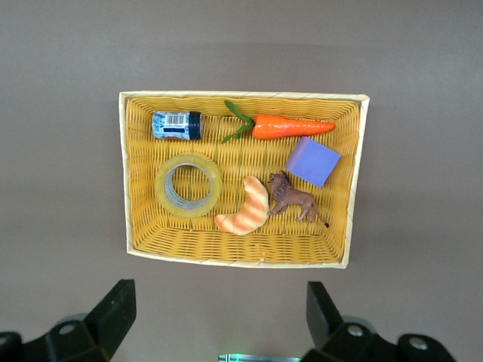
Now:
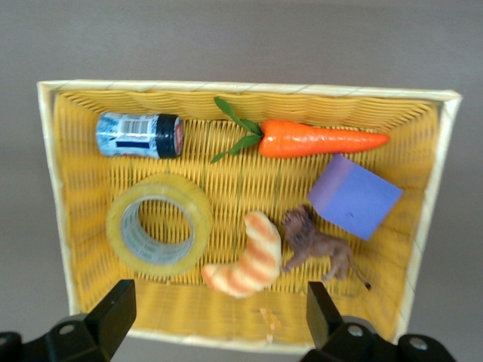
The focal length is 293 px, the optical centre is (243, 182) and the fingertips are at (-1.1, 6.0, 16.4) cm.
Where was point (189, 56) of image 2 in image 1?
[207, 76]
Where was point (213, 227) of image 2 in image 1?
[222, 188]
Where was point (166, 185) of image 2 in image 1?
[194, 156]
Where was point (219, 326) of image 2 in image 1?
[228, 254]
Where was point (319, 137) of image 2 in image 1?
[289, 125]
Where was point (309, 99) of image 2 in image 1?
[281, 101]
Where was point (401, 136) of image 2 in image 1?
[341, 124]
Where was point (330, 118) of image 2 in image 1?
[296, 113]
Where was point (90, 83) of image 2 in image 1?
[150, 92]
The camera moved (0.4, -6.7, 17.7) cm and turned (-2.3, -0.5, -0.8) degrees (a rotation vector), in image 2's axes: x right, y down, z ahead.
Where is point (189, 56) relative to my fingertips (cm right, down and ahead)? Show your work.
In image 1: (207, 76)
Lens distortion: small
With the camera's turn undone = (207, 76) rotated by (2.3, 0.5, 0.8) degrees = (211, 62)
Parallax in x = 211 - 189 = 22 px
Pixels from centre = 211 - 243 = -32 px
Depth = (focal length * move right - pixels from centre * move ahead) / parallax = (293 * 0.4 - (-32) * 17.7) / 22 = (117.2 - (-566.4)) / 22 = 683.6 / 22 = 31.1 cm
Right of the camera = (x - centre x) * depth / focal length = (189 - 243) * 31.1 / 293 = -5.7 cm
Down from the camera = (y - centre y) * depth / focal length = (56 - 182) * 31.1 / 293 = -13.4 cm
Offset = (right, down, depth) - fingertips = (-5.7, -13.4, 31.1) - (-1.1, 6.0, 16.4) = (-4.6, -19.4, 14.7) cm
Between the fingers? no
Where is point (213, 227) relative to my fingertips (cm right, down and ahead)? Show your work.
In image 1: (222, 188)
Lens distortion: small
With the camera's turn undone = (222, 188) rotated by (2.3, 0.5, 0.8) degrees = (225, 176)
Parallax in y = 176 - 227 = -51 px
Pixels from centre = 176 - 182 = -6 px
Depth = (focal length * move down - pixels from centre * move ahead) / parallax = (293 * (-6.7) - (-6) * 17.7) / (-51) = (-1963.1 - (-106.2)) / (-51) = -1856.9 / (-51) = 36.4 cm
Right of the camera = (x - centre x) * depth / focal length = (213 - 243) * 36.4 / 293 = -3.7 cm
Down from the camera = (y - centre y) * depth / focal length = (227 - 182) * 36.4 / 293 = 5.6 cm
Offset = (right, down, depth) - fingertips = (-3.7, 5.6, 36.4) - (-1.1, 6.0, 16.4) = (-2.6, -0.4, 20.0) cm
Between the fingers? no
